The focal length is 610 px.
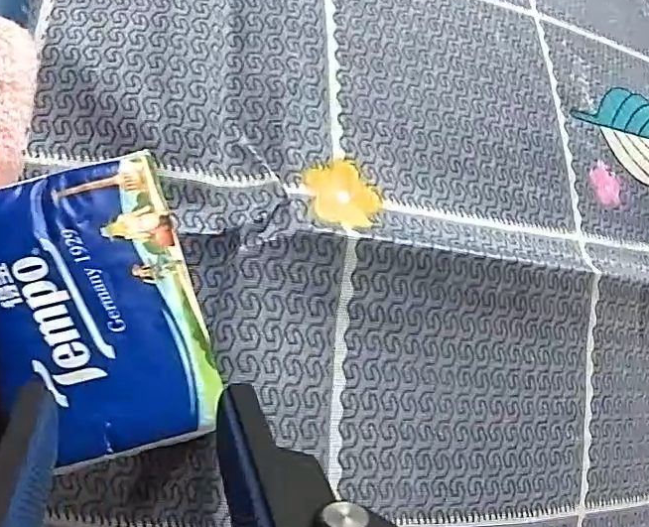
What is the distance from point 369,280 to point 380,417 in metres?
0.040

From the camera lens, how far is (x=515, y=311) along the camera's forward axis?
0.202 meters

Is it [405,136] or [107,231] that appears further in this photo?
[405,136]

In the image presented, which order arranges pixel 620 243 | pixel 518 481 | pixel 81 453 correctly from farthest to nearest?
pixel 620 243 > pixel 518 481 > pixel 81 453

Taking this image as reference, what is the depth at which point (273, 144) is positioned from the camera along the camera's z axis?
19.0 centimetres

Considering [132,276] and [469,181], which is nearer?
[132,276]

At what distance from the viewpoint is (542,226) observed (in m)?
0.220

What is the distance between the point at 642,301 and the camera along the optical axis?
0.226 metres

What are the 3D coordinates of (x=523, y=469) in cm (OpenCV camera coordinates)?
(7.1, 6.8, 19.2)

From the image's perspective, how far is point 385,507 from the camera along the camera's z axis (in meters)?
0.170

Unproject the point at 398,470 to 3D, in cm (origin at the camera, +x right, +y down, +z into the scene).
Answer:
(2.5, 6.1, 17.5)

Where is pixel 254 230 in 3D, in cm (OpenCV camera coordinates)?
(-2.0, -0.9, 17.3)

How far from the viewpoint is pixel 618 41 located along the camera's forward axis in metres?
0.273

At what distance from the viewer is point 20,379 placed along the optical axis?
12.4 cm

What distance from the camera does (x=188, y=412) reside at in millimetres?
137

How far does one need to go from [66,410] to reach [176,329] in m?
0.032

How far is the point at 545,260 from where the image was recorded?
207 millimetres

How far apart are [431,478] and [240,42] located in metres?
0.155

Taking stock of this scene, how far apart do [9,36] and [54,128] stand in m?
0.037

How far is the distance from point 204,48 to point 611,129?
7.16 inches

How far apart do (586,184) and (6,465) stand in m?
0.230

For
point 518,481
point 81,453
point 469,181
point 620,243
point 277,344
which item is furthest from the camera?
point 620,243

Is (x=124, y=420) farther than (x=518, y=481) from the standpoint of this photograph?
No
